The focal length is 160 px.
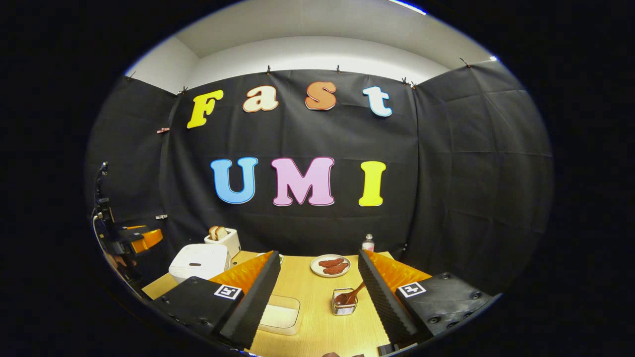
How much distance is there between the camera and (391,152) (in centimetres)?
93.5

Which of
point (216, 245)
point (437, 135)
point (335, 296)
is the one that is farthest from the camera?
point (437, 135)

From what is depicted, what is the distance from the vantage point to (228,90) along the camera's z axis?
0.850 metres

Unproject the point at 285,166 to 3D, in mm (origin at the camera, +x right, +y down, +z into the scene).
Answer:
(-189, -104, 903)

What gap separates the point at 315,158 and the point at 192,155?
855 millimetres

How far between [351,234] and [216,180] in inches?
37.24

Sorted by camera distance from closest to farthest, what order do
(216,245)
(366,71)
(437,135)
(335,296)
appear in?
1. (335,296)
2. (216,245)
3. (437,135)
4. (366,71)

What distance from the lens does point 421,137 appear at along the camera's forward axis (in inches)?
36.57

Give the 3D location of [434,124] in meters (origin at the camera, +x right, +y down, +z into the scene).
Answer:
(0.804, -0.454, 0.806)

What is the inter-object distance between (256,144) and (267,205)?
0.428 m

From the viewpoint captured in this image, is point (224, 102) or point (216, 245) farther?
point (224, 102)

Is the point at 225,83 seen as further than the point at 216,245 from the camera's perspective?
Yes

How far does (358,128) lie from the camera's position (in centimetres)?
92.4

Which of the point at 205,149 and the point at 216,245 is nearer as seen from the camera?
the point at 216,245

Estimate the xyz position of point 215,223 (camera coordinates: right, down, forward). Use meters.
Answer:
(-0.691, 0.318, 0.875)

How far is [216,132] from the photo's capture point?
33.65 inches

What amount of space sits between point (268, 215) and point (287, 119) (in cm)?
67.4

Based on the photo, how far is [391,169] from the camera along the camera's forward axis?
931 mm

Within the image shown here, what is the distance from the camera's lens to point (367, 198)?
0.921 m

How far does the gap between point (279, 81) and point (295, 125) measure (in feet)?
1.469

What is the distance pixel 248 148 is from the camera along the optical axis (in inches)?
35.03

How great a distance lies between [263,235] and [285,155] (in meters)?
0.587

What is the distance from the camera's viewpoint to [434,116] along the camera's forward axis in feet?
2.589
